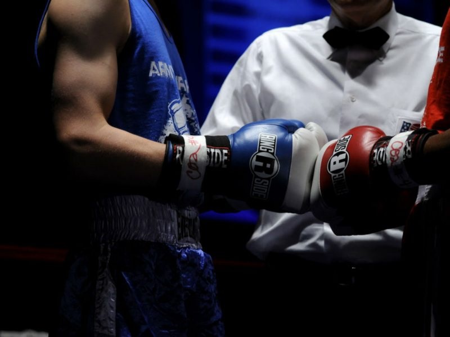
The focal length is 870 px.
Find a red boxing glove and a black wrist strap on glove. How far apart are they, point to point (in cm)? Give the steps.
Red boxing glove: pixel (367, 178), depth ≈ 150.7 cm
Black wrist strap on glove: pixel (196, 162), depth ≈ 153.6 cm
Offset in the image plane ≈ 29.9 cm
Depth offset = 153.6 - 150.7 = 2.9 cm
Total distance = √(offset in the image plane² + depth offset²) = √(29.9² + 2.9²) = 30.0 cm
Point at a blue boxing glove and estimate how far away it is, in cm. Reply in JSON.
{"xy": [250, 164], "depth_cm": 154.0}
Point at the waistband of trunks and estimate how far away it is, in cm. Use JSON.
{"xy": [144, 221], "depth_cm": 161.1}
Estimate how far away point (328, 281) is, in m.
1.96
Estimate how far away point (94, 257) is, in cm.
159.6
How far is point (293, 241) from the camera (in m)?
2.02
